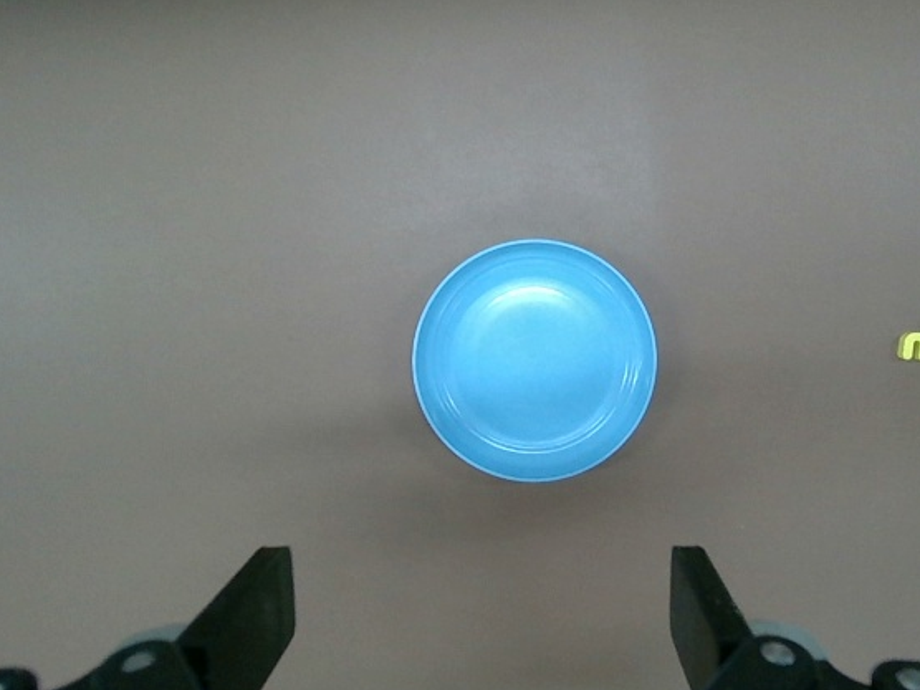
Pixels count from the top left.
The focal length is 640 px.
> Would you mind estimating how wide the blue plate near x=536, y=340 is? Give it in cm. Number only.
19.8
> How far away does the blue plate near x=536, y=340 sit from the point where this was shot? Give it in cm. Number only.
53.7
